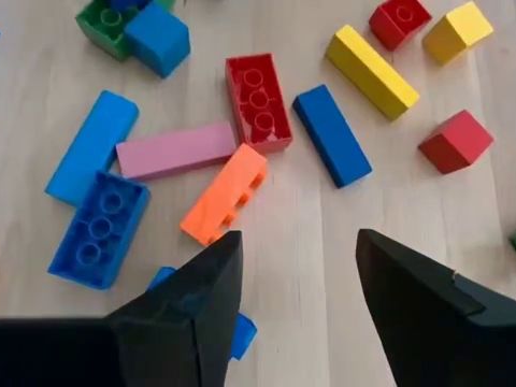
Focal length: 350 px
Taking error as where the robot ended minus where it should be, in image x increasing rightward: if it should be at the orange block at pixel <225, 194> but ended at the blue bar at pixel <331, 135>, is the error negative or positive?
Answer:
positive
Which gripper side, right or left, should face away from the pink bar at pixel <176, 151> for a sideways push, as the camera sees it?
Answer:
right
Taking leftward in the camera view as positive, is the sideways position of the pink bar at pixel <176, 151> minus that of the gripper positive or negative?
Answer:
positive
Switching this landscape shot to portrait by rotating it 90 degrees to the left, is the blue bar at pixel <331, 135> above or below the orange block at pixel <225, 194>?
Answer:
above
